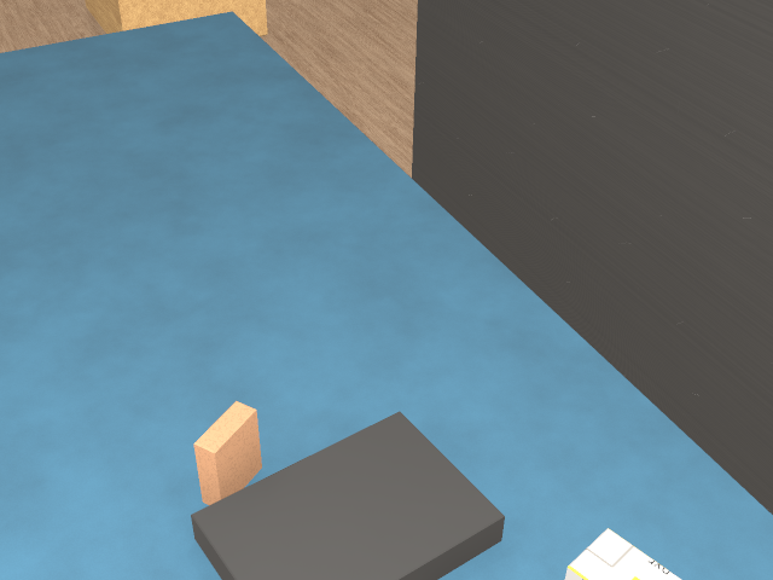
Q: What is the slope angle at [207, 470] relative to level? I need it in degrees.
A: 90°.
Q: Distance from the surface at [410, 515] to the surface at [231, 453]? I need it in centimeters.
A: 11.0 cm.
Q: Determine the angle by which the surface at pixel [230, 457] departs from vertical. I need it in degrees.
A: 0°.
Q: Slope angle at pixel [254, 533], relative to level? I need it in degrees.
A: 0°.
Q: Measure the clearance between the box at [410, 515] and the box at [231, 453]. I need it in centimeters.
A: 0.9 cm.
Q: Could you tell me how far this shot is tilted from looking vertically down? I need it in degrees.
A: 52°.
